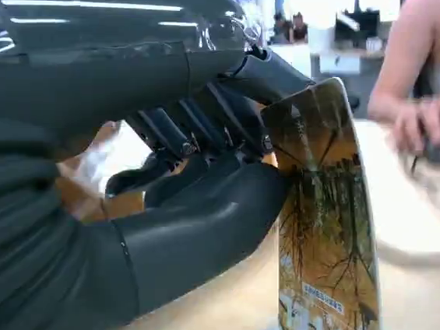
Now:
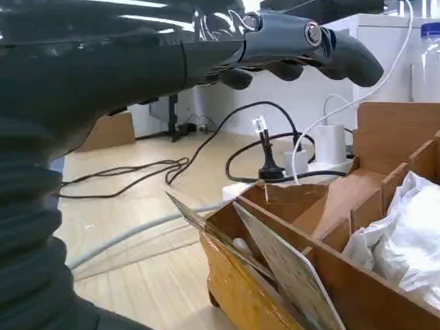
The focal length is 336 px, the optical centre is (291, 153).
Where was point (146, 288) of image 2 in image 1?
out of view
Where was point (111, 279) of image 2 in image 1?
out of view
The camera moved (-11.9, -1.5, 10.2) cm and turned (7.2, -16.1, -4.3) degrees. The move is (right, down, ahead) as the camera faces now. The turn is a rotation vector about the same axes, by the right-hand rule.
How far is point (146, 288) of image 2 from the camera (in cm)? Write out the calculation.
Same point in image 1: out of view, so can't triangulate
Depth ≈ 28.0 cm
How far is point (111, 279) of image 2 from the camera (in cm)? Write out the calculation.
Same point in image 1: out of view, so can't triangulate
Depth ≈ 29.8 cm
